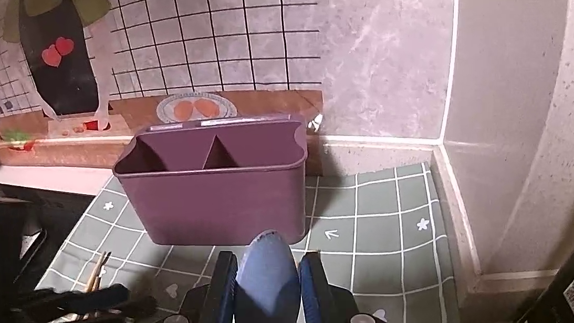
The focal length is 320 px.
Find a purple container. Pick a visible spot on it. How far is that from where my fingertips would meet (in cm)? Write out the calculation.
Where the fingertips would meet: pixel (271, 266), depth ≈ 12.9 cm
Purple container: pixel (207, 182), depth ≈ 28.6 cm
Ahead = object depth − fingertip depth = 28.6 − 12.9 = 15.7 cm
Right of the fingertips ≈ -5.6 cm
Down from the fingertips ≈ -3.2 cm
Straight-line distance = √(ahead² + right² + down²) = √(15.7² + (-5.6)² + (-3.2)²) = 17.0 cm
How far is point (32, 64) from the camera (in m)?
0.416
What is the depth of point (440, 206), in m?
0.305
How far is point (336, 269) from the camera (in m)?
0.303
